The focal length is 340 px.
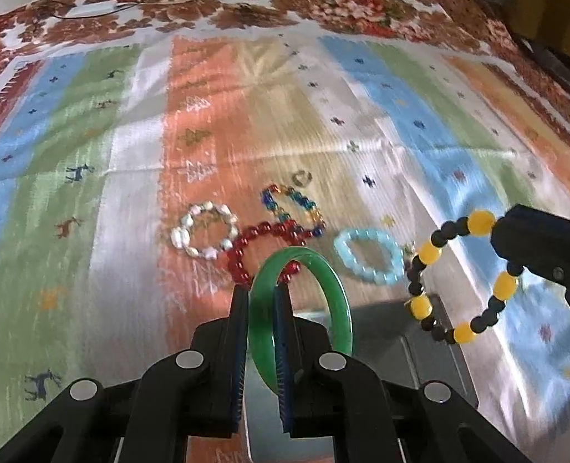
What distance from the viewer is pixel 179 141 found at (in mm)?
389

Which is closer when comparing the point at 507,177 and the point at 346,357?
the point at 346,357

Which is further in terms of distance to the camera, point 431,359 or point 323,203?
point 323,203

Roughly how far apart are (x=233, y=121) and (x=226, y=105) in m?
0.04

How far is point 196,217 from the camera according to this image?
322mm

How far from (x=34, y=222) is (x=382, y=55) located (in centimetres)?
69.5

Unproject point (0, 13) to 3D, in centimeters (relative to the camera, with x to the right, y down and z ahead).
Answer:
(-89.0, -68.5, 61.7)

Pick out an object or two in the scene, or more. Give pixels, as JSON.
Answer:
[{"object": "black-and-yellow bead bracelet", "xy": [464, 275]}, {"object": "green bangle", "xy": [328, 285]}]

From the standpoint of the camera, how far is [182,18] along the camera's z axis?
65.7 cm

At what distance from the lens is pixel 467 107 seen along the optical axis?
1.820ft

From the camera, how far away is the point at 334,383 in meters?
0.07

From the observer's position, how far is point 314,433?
0.210 ft

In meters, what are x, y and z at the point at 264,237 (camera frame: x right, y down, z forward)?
(-0.019, 0.005, 0.316)

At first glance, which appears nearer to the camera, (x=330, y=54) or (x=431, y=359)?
(x=431, y=359)

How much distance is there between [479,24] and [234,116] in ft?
3.23

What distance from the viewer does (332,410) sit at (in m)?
0.07

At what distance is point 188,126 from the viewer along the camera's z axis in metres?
0.41

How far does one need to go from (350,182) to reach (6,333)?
377 mm
